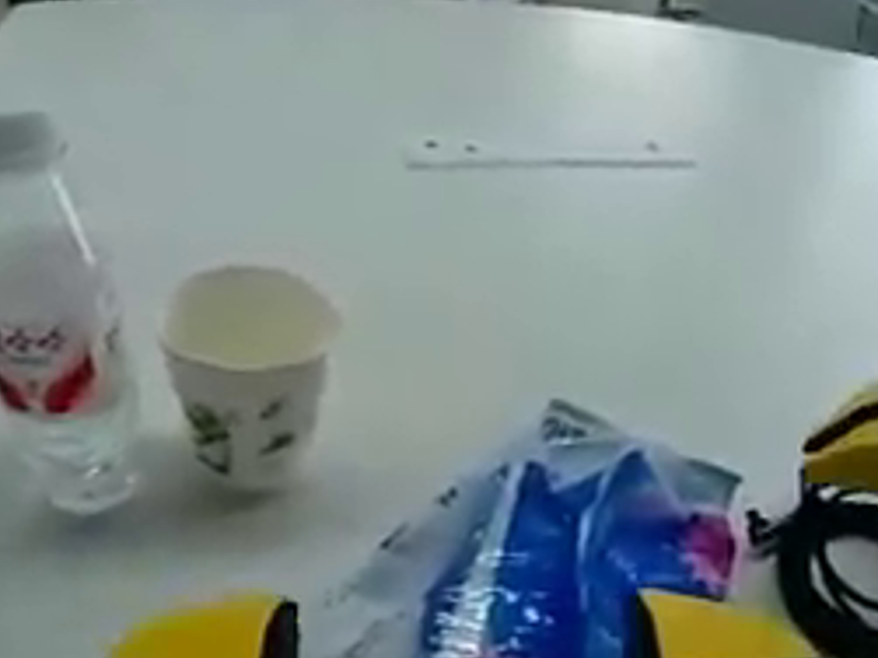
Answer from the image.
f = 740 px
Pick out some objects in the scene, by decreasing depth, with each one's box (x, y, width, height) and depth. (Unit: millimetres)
1. white plastic strip: [402, 136, 294, 36], 616 mm
2. white paper cup: [161, 266, 178, 224], 303 mm

